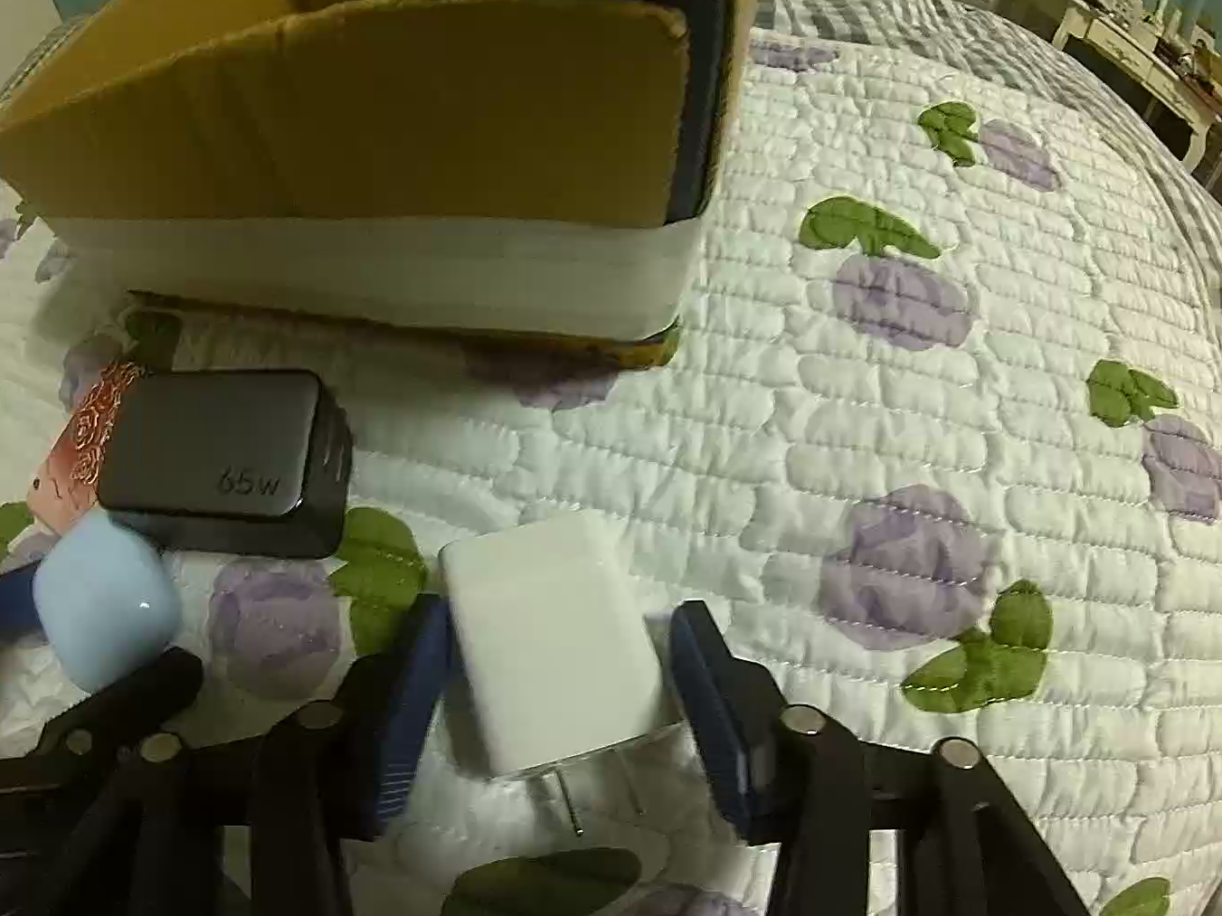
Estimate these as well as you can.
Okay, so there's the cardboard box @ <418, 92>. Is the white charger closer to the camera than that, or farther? farther
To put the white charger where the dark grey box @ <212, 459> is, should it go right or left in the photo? left
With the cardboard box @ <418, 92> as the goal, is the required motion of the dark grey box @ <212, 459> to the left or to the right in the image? right
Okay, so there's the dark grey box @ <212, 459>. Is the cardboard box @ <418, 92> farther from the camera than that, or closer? closer
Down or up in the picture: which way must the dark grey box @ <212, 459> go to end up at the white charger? down
